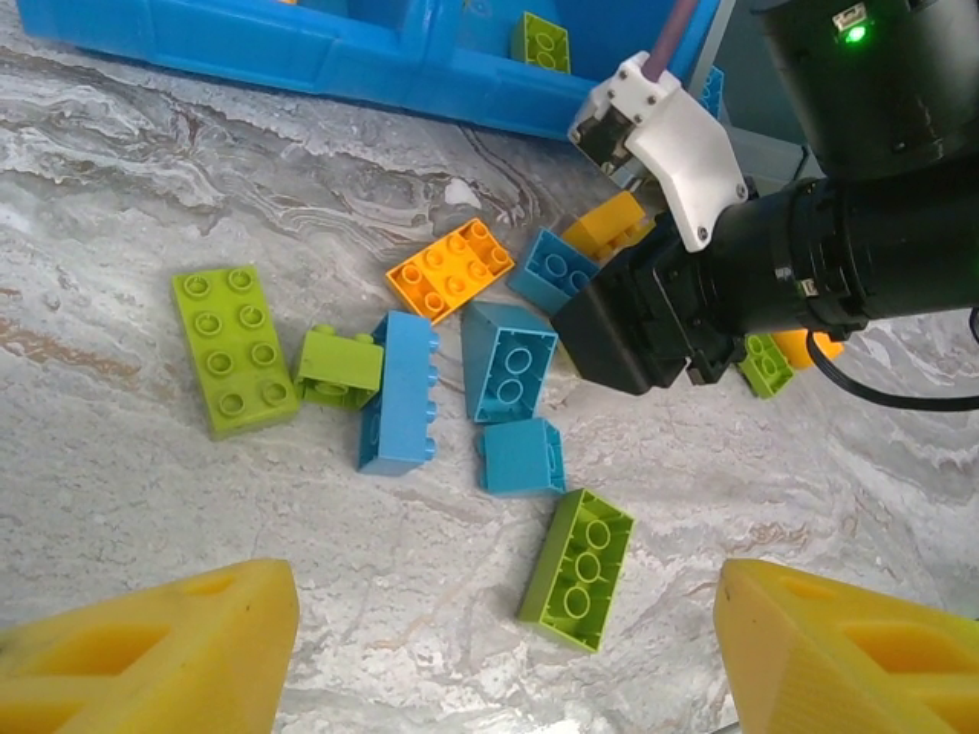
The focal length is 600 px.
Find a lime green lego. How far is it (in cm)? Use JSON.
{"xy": [236, 352], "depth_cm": 22.9}
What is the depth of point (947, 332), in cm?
53.8
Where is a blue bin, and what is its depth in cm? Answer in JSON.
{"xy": [433, 57], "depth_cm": 27.5}
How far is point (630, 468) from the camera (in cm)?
32.2
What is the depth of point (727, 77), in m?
0.483
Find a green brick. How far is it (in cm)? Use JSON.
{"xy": [338, 370], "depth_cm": 23.3}
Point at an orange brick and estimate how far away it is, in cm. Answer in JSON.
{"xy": [467, 260], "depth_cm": 29.4}
